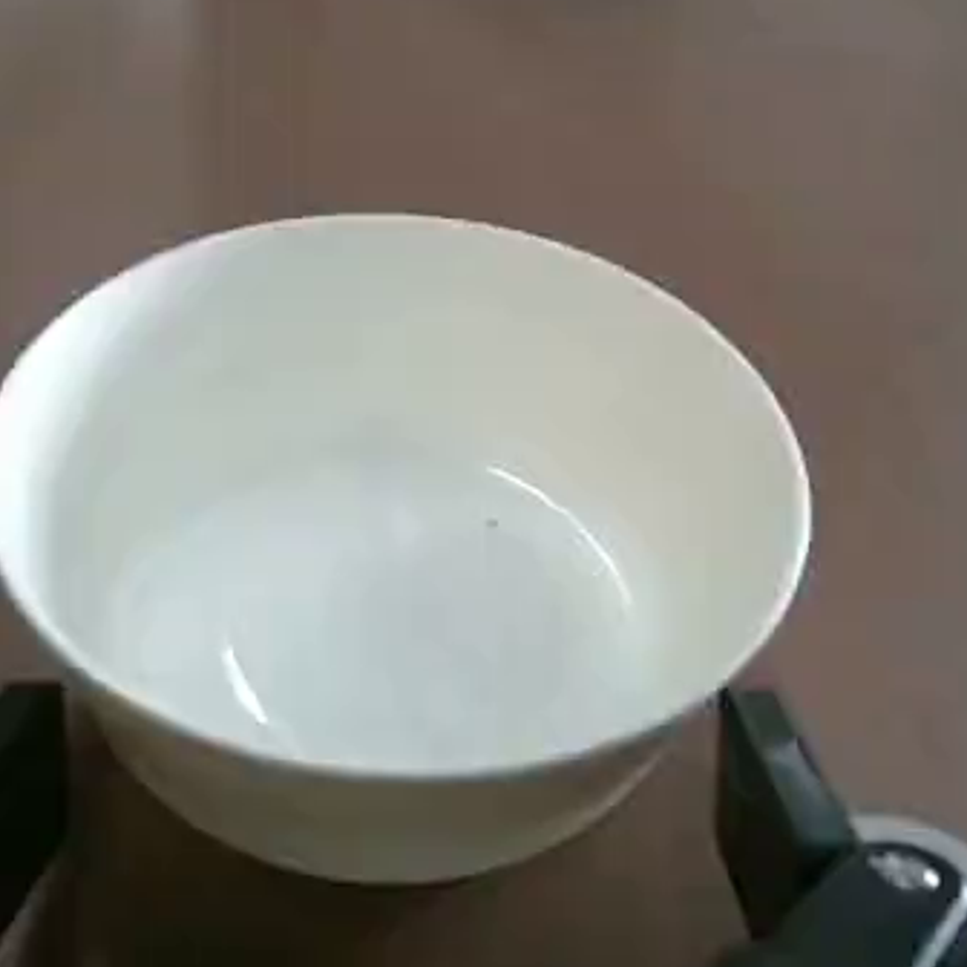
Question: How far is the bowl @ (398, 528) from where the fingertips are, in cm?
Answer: Approximately 4.4 cm

